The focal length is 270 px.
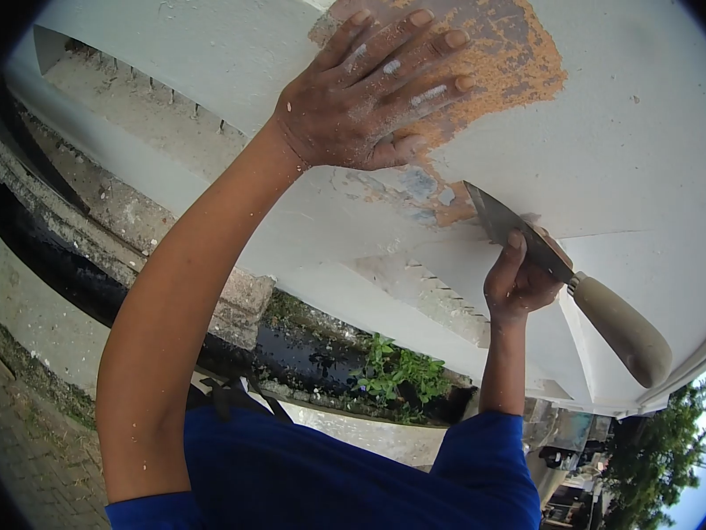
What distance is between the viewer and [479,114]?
146mm

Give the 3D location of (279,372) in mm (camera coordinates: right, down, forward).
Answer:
(-523, 745, 1742)

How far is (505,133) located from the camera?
5.84 inches

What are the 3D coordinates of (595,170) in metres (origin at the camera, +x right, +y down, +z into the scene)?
(0.173, -0.071, 0.127)

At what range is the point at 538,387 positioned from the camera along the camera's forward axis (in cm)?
196.4

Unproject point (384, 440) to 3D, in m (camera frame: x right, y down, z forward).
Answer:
(0.224, 1.328, 1.734)

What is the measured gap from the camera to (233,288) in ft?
3.274

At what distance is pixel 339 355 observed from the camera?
209.0cm

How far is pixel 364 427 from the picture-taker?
161.8 centimetres

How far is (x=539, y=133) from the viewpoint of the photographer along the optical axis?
13.3 cm

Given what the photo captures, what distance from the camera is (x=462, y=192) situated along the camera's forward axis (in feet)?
0.742

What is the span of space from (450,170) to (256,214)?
15.7cm

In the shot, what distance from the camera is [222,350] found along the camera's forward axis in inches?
60.12

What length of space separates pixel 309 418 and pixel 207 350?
72.8cm

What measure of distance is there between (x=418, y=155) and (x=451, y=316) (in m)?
0.843

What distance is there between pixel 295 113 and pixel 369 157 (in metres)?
0.066

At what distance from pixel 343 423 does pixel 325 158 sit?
1.682m
